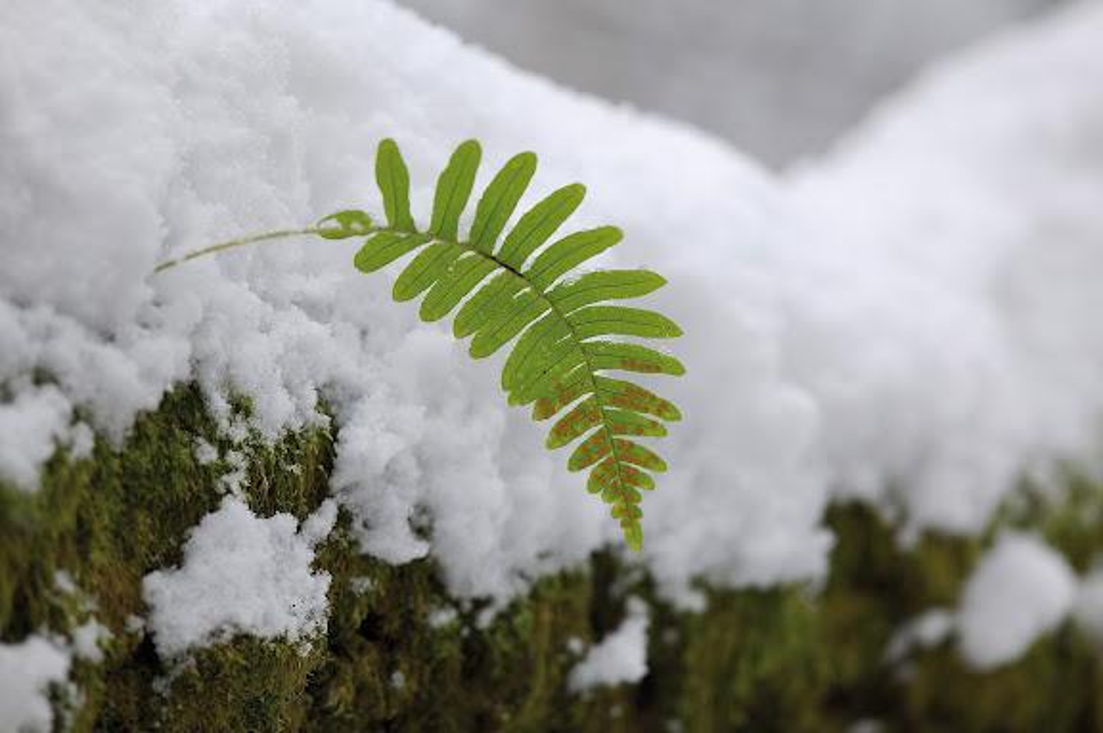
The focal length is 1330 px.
Of the spot at pixel [625, 575] and the spot at pixel [487, 471], the shallower in depth is the spot at pixel [487, 471].
From the spot at pixel [487, 471] to the fern stem seen at [234, 245] it is 14.3 cm.
The z-distance from the camera to the fern stem is 47.0 cm.
The spot at pixel [127, 265] lies at roughly 44.1 cm from the camera.
The spot at pixel [127, 265] lies at a distance from the spot at pixel [274, 466] of about 9.1 cm.
